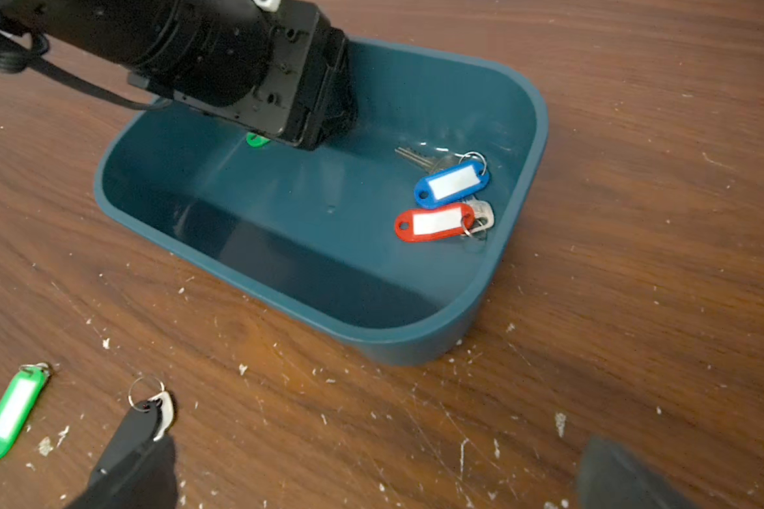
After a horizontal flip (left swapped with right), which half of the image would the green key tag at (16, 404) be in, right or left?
Right
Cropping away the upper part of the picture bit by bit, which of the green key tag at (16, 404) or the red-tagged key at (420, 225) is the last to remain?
The green key tag
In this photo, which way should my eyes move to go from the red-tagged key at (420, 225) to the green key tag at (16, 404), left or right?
Left
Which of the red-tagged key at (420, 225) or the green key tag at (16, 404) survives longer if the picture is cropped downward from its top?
The green key tag
